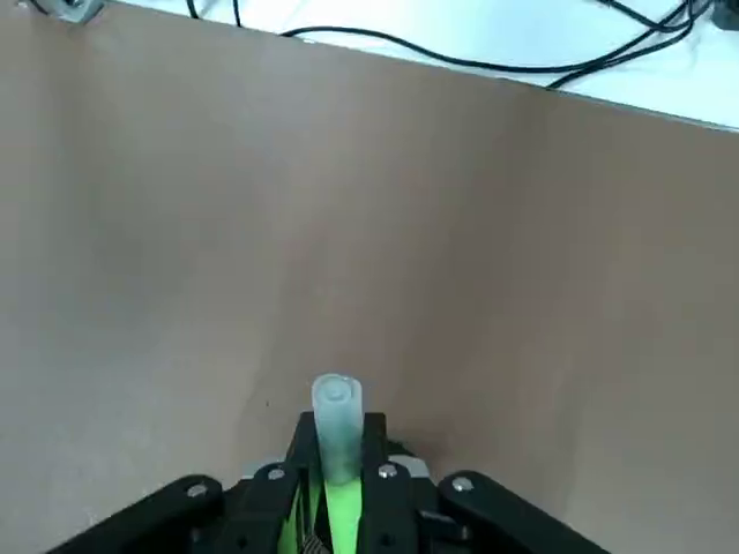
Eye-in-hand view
The vector from point (432,411) to the pen at (336,429) has a length of 18.7 centimetres.
The vector from point (617,287) to point (390,377) has a length of 17.3 centimetres.
The vector from point (109,536) to point (463,300) has a length of 26.8 centimetres.
The vector from point (213,302) to point (686,339) has a length of 34.1 centimetres.
